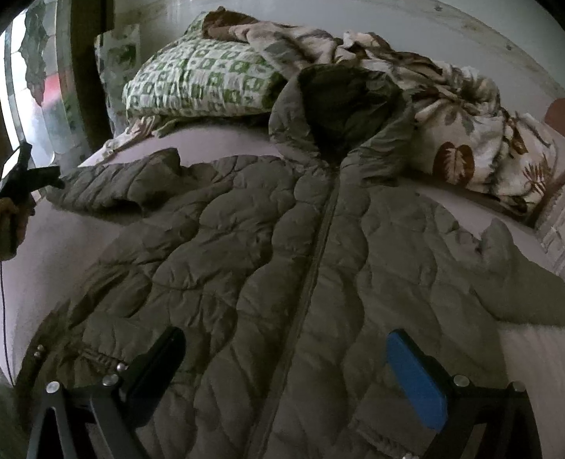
Estimate, in the real 3D scene, the distance from the leaf-print blanket at <455, 131> to the spot at pixel <443, 234>. Measure in cm. Roughly is fine.
=> 33 cm
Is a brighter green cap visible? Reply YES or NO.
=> NO
If you stretched a string from the jacket at <279, 256> straight to the spot at pixel <306, 52>, how long would it be? Measure in cm. Roughly is fine.
=> 53 cm
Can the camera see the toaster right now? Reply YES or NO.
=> NO
